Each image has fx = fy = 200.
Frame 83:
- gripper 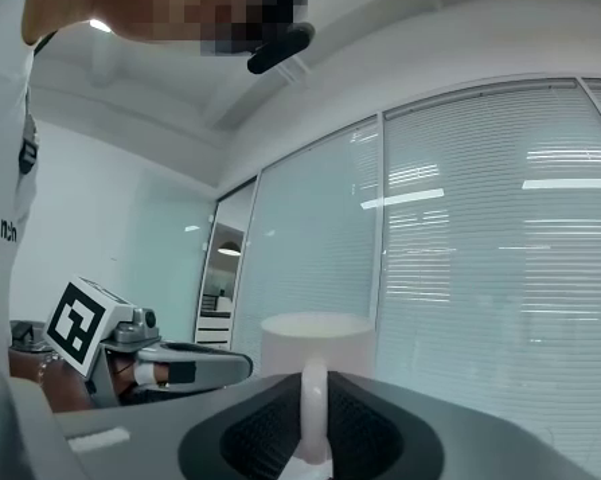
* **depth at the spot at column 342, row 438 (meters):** 0.07
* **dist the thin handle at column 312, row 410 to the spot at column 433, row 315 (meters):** 0.85
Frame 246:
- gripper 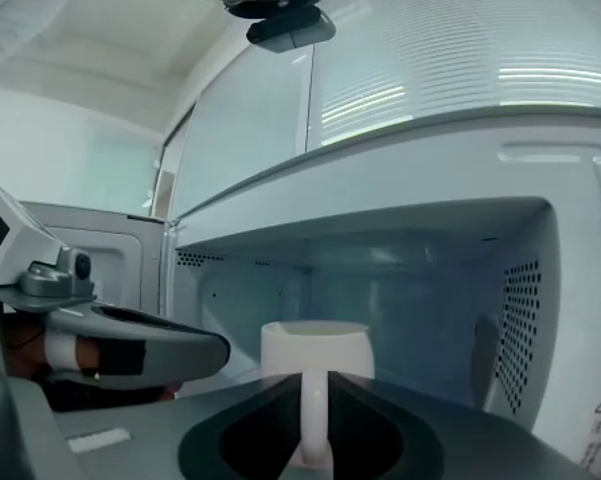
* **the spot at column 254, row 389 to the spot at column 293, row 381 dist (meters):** 0.02
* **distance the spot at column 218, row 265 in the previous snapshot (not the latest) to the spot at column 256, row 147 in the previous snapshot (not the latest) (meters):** 1.51
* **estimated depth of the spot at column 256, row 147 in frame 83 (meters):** 2.35
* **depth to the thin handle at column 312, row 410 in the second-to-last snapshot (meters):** 0.08
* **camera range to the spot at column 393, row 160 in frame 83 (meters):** 1.07
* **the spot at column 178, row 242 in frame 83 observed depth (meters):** 2.38
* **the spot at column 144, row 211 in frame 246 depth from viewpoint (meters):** 2.11
